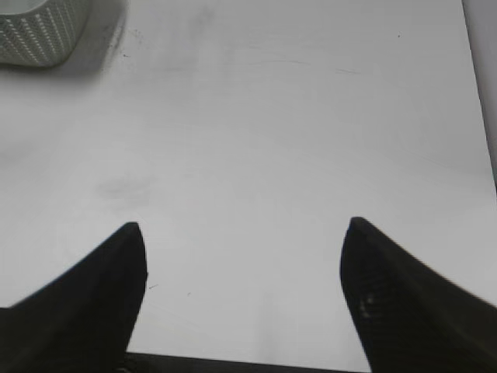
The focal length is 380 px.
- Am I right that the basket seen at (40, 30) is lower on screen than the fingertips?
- no
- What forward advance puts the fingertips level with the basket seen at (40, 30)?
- 27.0cm
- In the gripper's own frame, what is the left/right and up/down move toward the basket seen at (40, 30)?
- 17.8cm to the left, 4.6cm up
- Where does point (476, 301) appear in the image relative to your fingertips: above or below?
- below
